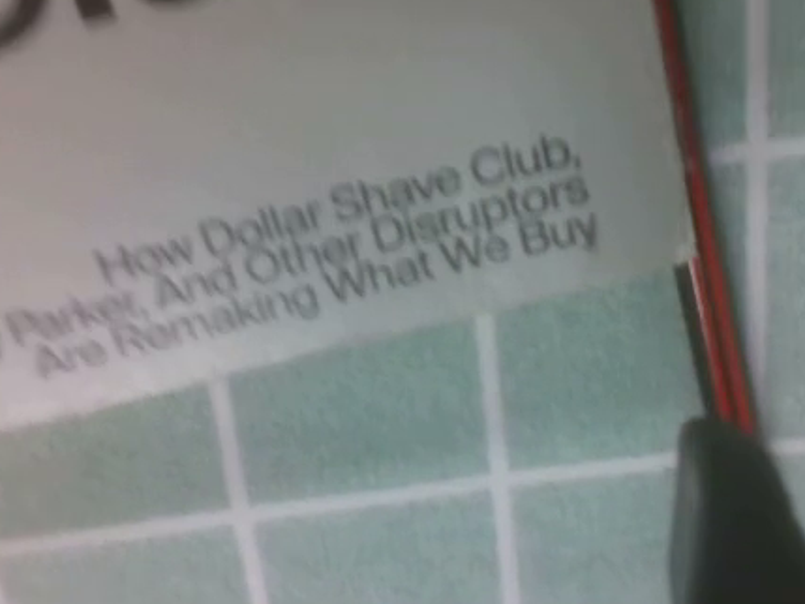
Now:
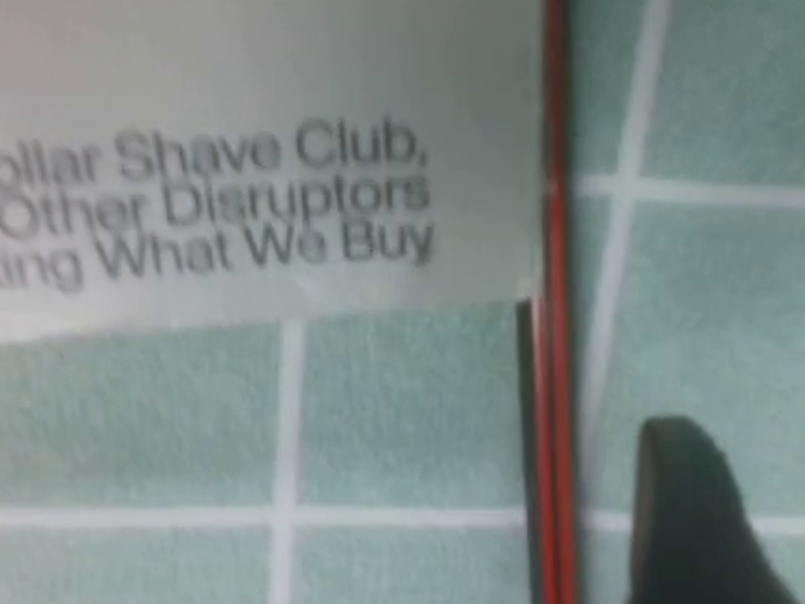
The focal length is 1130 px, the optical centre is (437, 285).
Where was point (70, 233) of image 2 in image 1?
[304, 272]
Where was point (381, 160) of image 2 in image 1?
[543, 169]
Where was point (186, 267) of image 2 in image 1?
[398, 283]
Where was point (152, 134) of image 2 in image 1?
[358, 184]
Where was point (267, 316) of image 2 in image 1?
[466, 312]
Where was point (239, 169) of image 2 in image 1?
[429, 198]
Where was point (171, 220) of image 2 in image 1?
[381, 248]
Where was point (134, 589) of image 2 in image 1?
[384, 560]
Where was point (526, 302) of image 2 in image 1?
[683, 265]
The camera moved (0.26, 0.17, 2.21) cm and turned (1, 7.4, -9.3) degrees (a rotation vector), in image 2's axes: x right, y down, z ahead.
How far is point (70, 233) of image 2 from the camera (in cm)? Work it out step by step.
Same point in image 1: (304, 272)
Lens distortion: small
Without the rotation = (304, 272) rotated by (-1, -7.4, 9.3) degrees = (156, 258)
Shift in x = 156 - 70 = 86 px
Pixels from centre = 156 - 437 = -281 px
Depth = (focal length · move right - pixels from centre · move ahead) / shift = (1130 · 0.26 - (-281) · 2.21) / 86 = (293.8 - (-621.01)) / 86 = 914.81 / 86 = 10.6 cm
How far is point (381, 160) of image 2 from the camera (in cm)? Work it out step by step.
Same point in image 1: (543, 169)
Lens distortion: small
Without the rotation = (543, 169) rotated by (-1, -7.4, 9.3) degrees = (413, 196)
Shift in y = 196 - 160 = 36 px
Pixels from centre = 196 - 285 = -89 px
Depth = (focal length · move down - pixels from centre · move ahead) / shift = (1130 · 0.17 - (-89) · 2.21) / 36 = (192.1 - (-196.69)) / 36 = 388.79 / 36 = 10.8 cm
